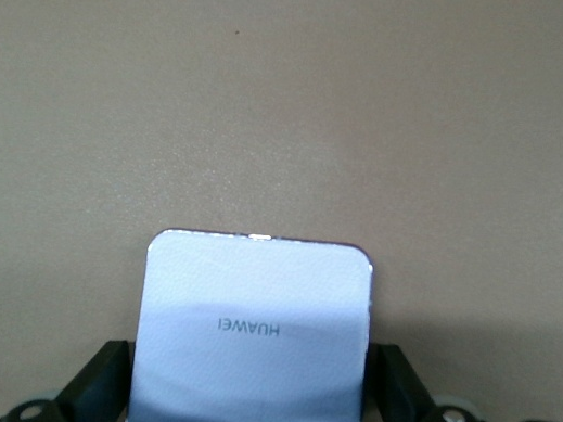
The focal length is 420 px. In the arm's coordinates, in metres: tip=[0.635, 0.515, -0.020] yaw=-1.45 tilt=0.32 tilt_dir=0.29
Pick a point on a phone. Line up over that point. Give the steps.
Phone: at (251, 342)
Where the gripper would land: (257, 354)
Offset right in the image ≈ 0.001 m
Offset up in the image ≈ 0.009 m
Image right, in the arm's axes = (cos(yaw), sin(yaw)) = (cos(-1.45), sin(-1.45)) = (0.121, -0.993)
Image up, in the arm's axes = (-sin(yaw), cos(yaw)) = (0.993, 0.121)
Move = offset right · image right + offset up · image up = 0.001 · (0.121, -0.993) + 0.009 · (0.993, 0.121) = (0.009, 0.000) m
Goal = tip + move = (0.635, 0.515) + (0.009, 0.000) = (0.644, 0.515) m
Distance to move = √(0.009² + 0.000²) = 0.009 m
Lined up already (within 0.02 m)? 0.009 < 0.02, so yes
